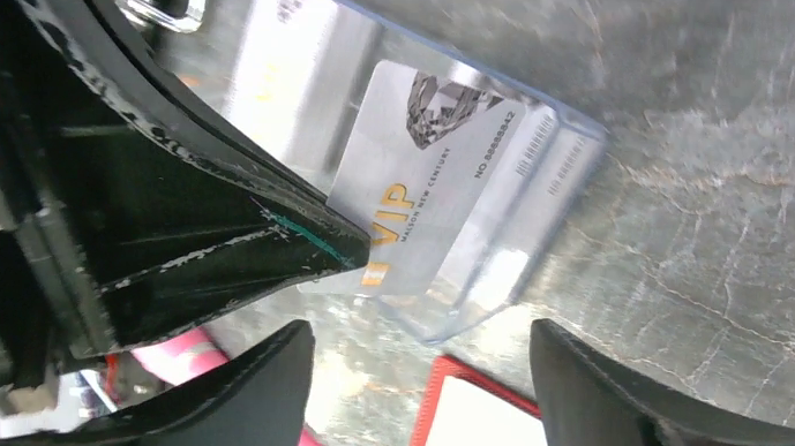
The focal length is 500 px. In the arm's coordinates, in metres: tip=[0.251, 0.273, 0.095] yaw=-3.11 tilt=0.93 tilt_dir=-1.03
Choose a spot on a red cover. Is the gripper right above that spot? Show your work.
Red cover: at (447, 368)
Spot straight below the gripper: (533, 291)
Offset right in the image ~ -0.043 m
Offset up in the image ~ -0.042 m
Image right, in the arm's axes = (cos(yaw), sin(yaw)) = (cos(-3.11), sin(-3.11)) = (-1.000, -0.032)
Image up, in the arm's axes = (-sin(yaw), cos(yaw)) = (0.032, -1.000)
Move = offset right * image right + offset up * image up = -0.043 * (-1.000, -0.032) + (-0.042) * (0.032, -1.000) = (0.042, 0.043) m
New position = tip + move = (0.251, 0.273) + (0.042, 0.043) = (0.293, 0.316) m
Distance to move = sqrt(0.042**2 + 0.043**2) = 0.060 m
Lined up (within 0.02 m)? 0.060 >= 0.02, so no
